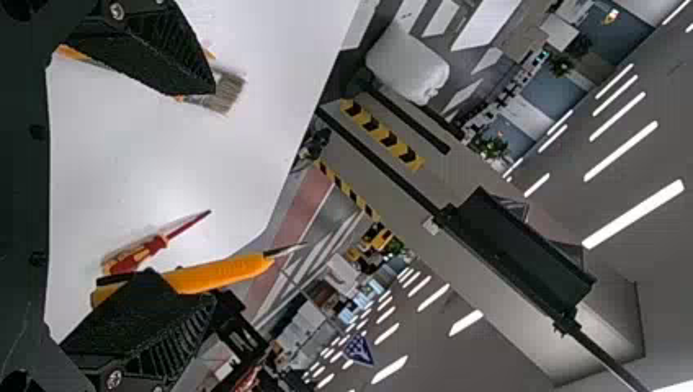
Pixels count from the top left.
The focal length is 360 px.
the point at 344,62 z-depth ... 2348 mm
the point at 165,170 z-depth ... 491 mm
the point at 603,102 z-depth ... 9216 mm
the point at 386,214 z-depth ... 2937 mm
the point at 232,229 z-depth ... 827 mm
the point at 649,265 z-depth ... 2900 mm
